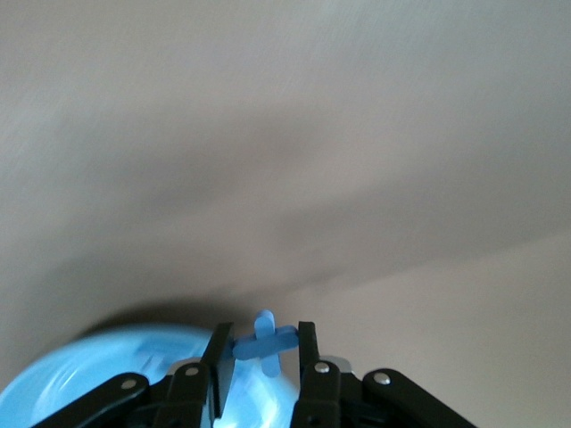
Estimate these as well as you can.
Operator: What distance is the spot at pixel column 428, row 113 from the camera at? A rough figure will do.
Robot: 7 inches.
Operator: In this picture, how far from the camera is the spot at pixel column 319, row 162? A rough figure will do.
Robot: 7 inches.
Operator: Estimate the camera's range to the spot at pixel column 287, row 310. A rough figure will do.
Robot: 8 inches.
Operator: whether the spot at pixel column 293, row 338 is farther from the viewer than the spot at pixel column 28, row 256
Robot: No.
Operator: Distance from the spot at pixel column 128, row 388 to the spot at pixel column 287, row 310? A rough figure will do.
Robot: 5 inches.
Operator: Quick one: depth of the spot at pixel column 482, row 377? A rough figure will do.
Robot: 10 inches.
